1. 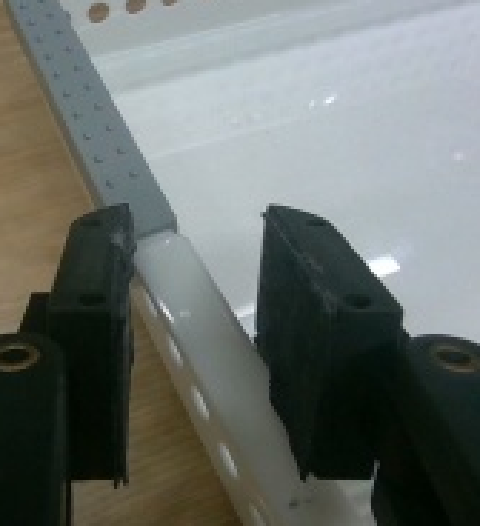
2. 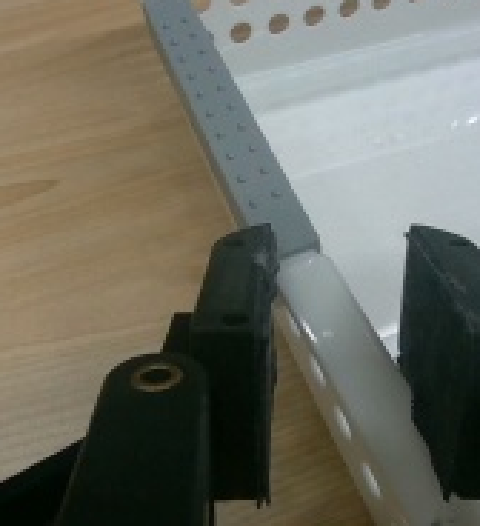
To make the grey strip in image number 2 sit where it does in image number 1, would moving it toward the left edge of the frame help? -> Yes.
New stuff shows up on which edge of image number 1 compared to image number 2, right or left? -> Right.
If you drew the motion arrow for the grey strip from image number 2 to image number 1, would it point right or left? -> Left.
